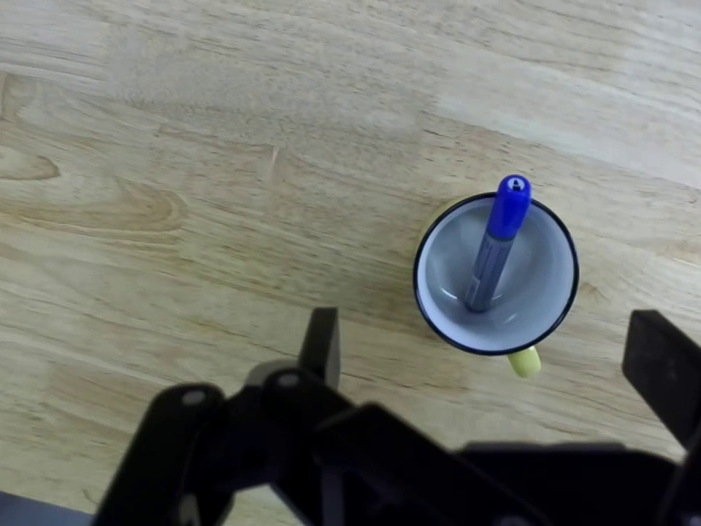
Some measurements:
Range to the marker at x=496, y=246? 30.7 cm
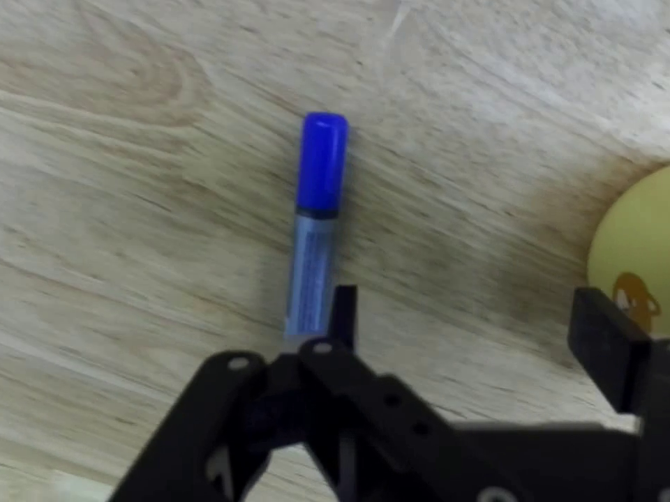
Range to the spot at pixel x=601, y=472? 8.2 cm
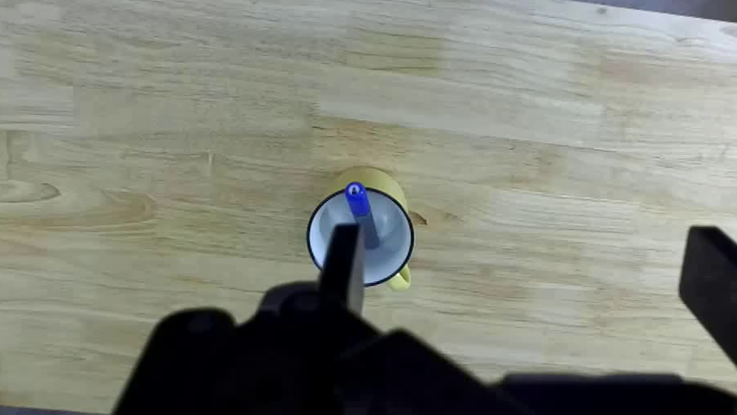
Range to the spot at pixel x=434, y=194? 61.1 cm
